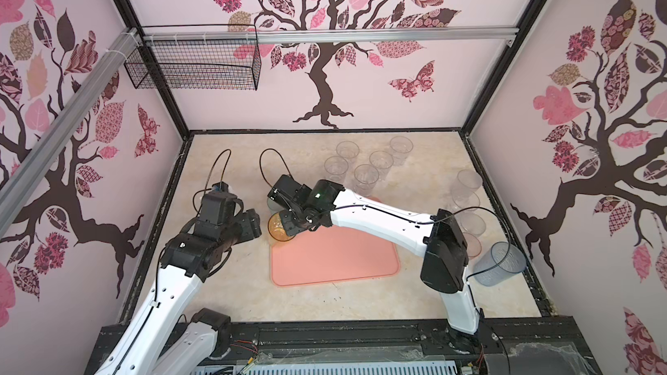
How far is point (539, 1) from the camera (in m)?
0.854
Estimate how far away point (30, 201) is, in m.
0.590
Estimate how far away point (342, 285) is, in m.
0.850
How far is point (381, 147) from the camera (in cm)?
118.7
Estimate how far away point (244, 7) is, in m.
0.884
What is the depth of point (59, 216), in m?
0.662
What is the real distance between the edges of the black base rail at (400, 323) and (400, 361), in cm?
8.6
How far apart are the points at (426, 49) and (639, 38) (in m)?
0.513
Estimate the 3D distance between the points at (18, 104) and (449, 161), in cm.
123.2
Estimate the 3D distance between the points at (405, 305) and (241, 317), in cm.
44.9
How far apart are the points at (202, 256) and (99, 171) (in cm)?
49.1
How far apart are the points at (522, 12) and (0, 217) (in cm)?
134.8
